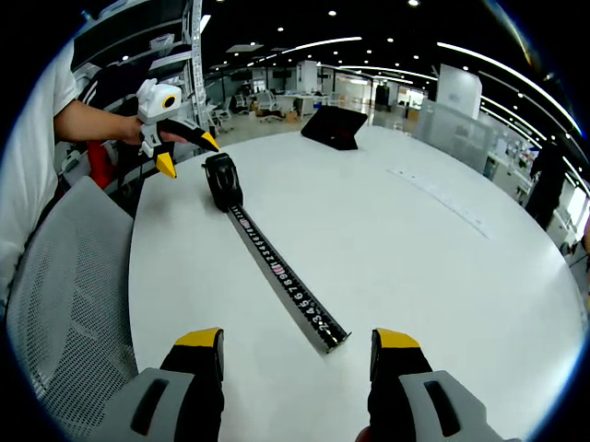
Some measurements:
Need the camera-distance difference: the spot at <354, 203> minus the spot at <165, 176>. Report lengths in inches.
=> -5 in
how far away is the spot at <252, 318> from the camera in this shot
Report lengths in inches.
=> 7 in
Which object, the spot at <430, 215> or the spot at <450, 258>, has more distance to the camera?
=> The spot at <430, 215>
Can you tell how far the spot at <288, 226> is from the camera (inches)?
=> 11 in
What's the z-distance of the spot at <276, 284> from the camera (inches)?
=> 8 in
